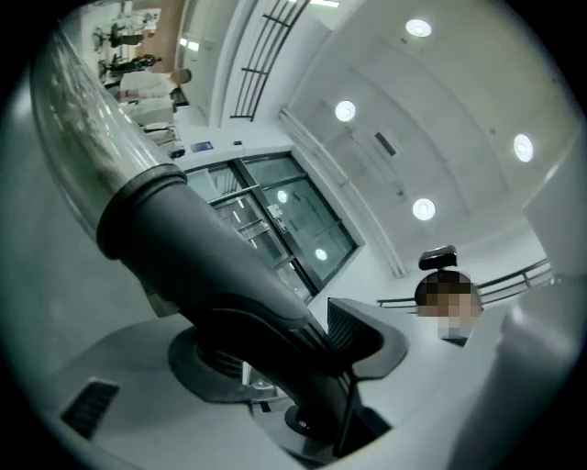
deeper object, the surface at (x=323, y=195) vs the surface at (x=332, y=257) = surface at (x=323, y=195)
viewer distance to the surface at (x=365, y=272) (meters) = 3.2
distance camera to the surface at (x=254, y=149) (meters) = 3.1
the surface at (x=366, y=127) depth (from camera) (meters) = 2.9
